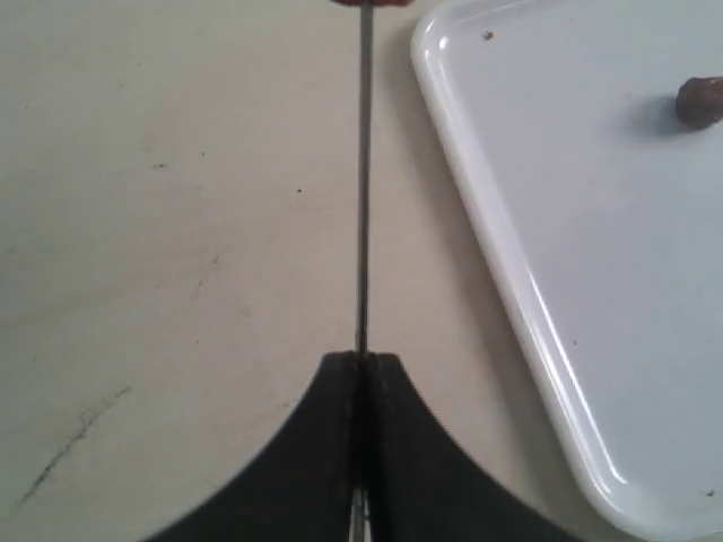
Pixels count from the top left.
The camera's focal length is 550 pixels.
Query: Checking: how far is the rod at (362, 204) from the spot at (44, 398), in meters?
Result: Approx. 0.168 m
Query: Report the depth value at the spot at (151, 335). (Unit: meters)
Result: Approx. 0.256 m
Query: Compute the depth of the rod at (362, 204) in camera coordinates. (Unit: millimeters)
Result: Approx. 267 mm
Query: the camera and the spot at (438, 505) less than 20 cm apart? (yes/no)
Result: Yes
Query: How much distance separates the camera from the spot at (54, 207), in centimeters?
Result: Approx. 28.0 cm
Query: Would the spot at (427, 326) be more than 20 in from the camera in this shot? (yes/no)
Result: No
